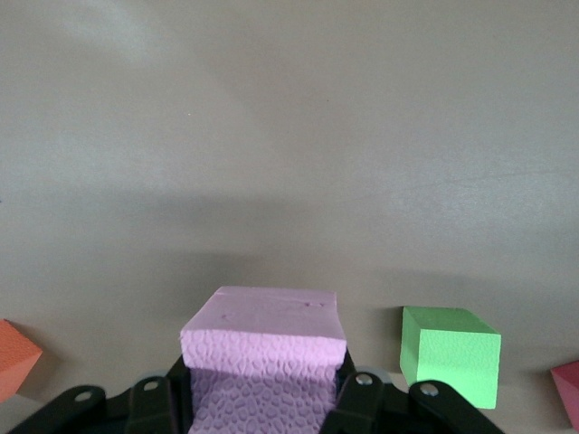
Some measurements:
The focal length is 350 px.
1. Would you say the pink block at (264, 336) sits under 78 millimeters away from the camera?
no
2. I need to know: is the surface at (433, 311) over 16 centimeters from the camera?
yes
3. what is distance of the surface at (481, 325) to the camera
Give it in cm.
Approximately 28.6 centimeters.
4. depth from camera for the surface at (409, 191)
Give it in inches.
Roughly 12.8 inches from the viewpoint.
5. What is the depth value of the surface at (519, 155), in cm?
It's 31.1 centimeters away.
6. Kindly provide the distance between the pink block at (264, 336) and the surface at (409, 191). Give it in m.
Looks like 0.242 meters.
